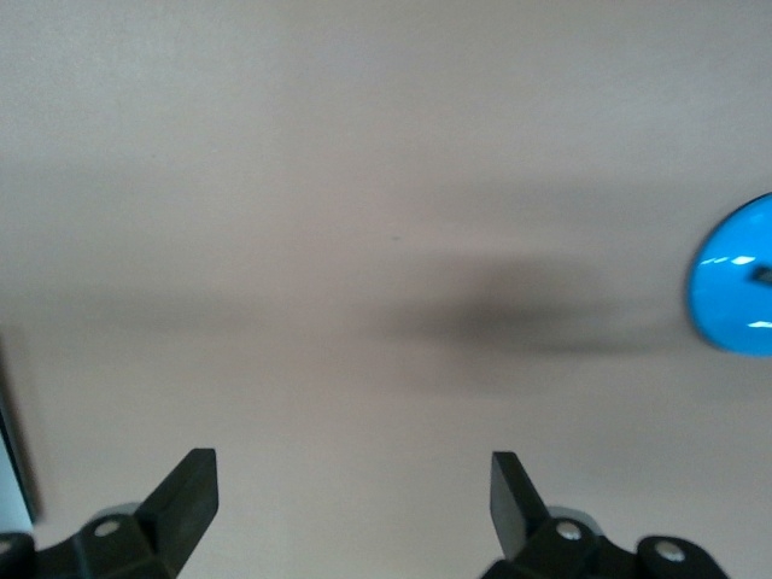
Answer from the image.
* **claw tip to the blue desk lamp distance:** 353 mm.
